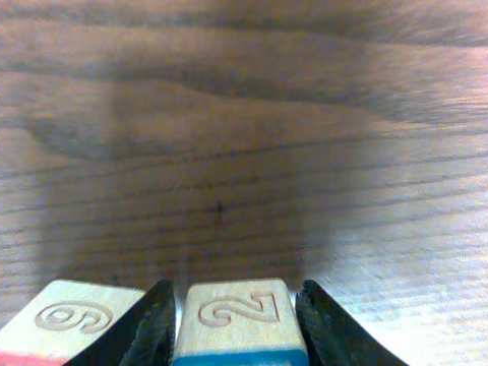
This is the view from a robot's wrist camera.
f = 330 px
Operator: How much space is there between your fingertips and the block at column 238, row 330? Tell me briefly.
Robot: The distance separating the block at column 238, row 330 from the fingertips is 1 inch.
